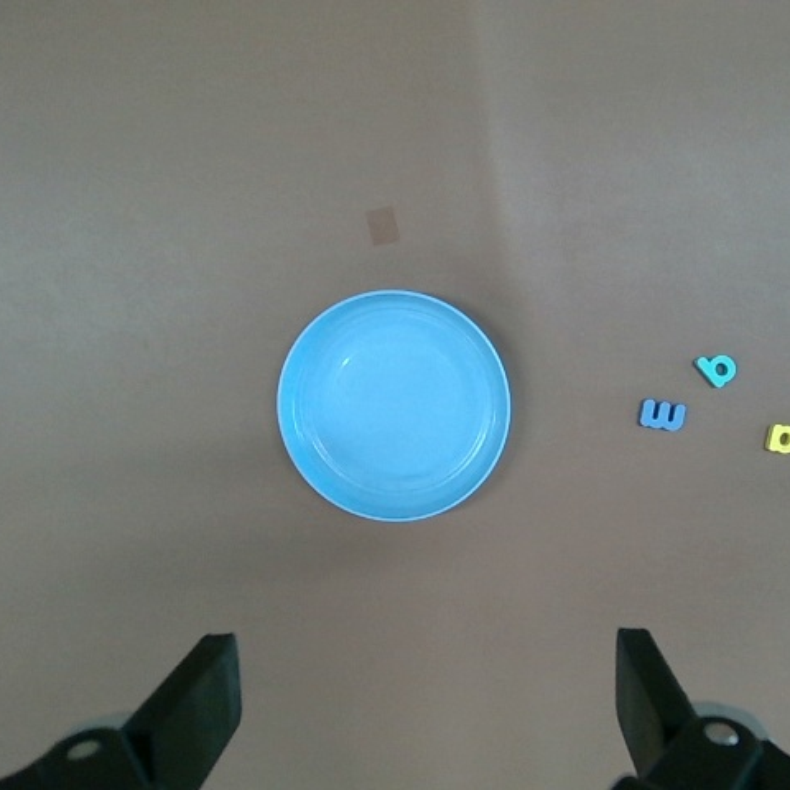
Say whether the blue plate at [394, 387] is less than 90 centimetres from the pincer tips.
yes

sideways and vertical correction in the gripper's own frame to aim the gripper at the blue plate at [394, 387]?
left 5.7 centimetres, then up 4.0 centimetres

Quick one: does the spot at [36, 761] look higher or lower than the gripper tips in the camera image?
lower

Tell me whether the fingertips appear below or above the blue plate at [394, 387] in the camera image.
below

